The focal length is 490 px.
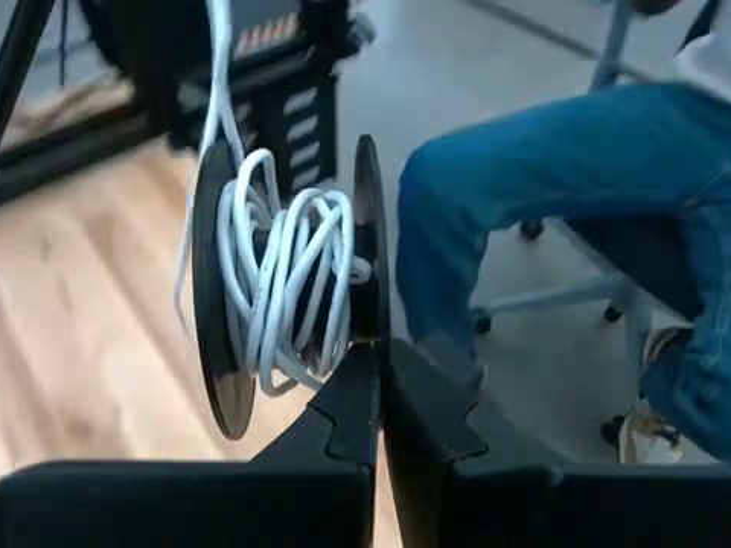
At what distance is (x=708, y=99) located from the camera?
2.033ft

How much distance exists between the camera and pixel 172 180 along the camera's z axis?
1.690 feet

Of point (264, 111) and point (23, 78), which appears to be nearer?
point (23, 78)

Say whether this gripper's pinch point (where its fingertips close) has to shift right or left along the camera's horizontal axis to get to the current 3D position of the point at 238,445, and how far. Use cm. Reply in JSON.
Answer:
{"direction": "left", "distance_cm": 9.4}

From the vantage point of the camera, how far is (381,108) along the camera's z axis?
5.998 ft

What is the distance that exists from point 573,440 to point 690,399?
0.58 metres

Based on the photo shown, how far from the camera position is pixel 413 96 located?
1878mm

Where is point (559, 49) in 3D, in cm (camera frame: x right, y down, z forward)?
(80.3, -93.4, 209.7)

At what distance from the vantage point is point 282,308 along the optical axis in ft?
0.37

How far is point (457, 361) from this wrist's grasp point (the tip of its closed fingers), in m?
0.23

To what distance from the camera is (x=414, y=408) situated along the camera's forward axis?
7.2 cm

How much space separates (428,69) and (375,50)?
0.26 metres

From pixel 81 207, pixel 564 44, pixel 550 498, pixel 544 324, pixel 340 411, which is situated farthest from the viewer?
pixel 564 44

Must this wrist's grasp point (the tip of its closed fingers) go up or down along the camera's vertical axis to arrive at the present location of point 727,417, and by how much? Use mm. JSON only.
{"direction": "down", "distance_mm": 131}

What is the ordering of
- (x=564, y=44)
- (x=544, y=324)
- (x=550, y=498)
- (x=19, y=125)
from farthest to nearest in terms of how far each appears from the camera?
(x=564, y=44)
(x=544, y=324)
(x=19, y=125)
(x=550, y=498)

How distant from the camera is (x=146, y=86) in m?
0.51

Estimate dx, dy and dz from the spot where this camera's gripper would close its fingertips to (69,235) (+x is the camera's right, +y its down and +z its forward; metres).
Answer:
(-0.293, -0.058, 0.352)

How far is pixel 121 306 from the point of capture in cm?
41.4

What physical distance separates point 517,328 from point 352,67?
4.234 ft

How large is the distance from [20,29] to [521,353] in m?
1.14

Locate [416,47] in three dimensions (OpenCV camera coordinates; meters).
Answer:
(0.211, -0.953, 2.096)

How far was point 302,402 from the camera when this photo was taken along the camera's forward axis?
36.5cm

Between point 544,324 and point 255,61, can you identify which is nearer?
point 255,61

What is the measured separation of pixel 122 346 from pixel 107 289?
0.06 metres

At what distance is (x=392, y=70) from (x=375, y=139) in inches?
17.64

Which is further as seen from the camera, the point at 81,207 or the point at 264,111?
the point at 264,111

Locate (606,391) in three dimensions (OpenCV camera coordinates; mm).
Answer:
(557, 274, 1169)
